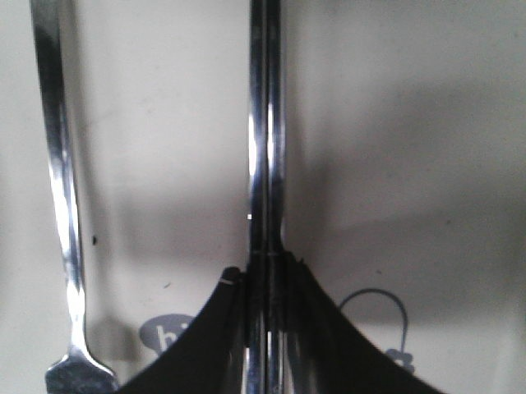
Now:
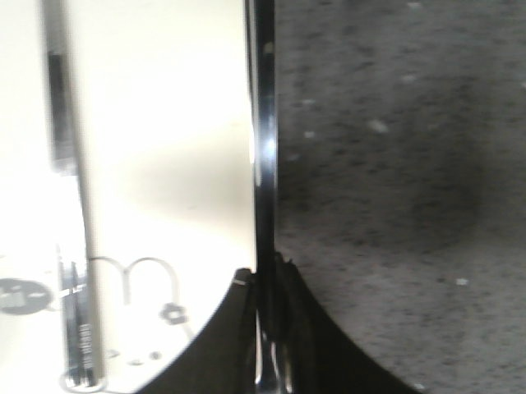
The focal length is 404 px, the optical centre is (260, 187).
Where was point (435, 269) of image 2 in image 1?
out of view
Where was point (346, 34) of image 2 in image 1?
out of view
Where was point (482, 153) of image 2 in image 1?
out of view
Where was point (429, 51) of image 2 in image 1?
out of view
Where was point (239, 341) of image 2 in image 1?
on the gripper
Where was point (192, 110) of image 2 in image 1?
[472, 78]
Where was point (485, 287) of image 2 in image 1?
out of view
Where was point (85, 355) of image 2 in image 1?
out of view
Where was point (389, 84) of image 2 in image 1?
out of view
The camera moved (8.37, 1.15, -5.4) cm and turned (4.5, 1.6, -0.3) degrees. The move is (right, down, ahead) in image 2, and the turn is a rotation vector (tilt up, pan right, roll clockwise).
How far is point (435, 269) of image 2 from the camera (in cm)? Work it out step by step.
Same point in image 1: out of view, so can't triangulate
Depth by eye ≈ 18.2 cm
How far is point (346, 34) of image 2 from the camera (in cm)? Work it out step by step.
Same point in image 1: out of view, so can't triangulate
Depth by eye ≈ 16.5 cm
